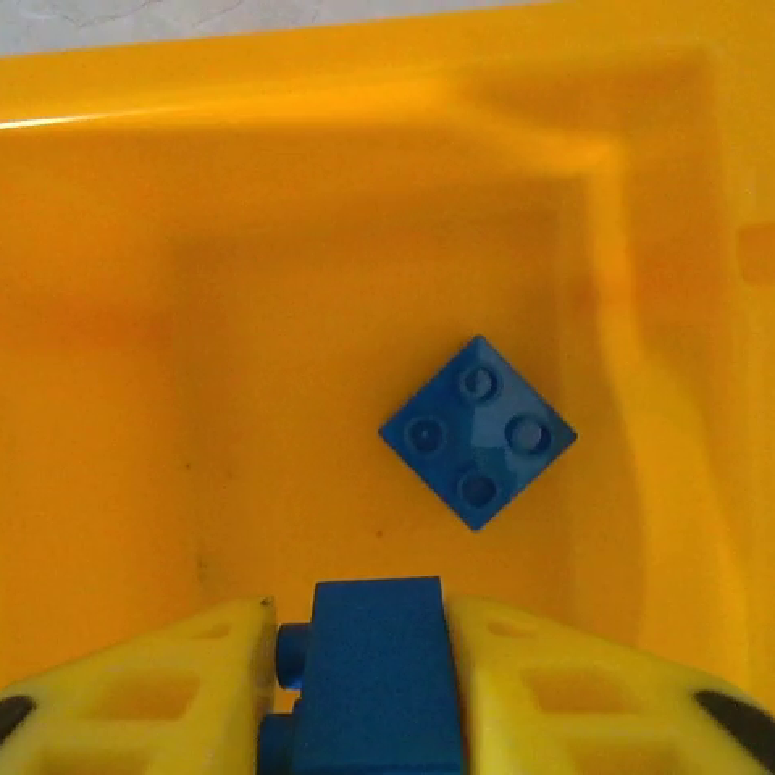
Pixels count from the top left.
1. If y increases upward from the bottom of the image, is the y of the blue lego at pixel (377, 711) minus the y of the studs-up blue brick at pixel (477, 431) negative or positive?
negative
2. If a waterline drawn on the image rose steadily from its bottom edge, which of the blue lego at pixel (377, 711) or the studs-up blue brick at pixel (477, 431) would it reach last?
the studs-up blue brick
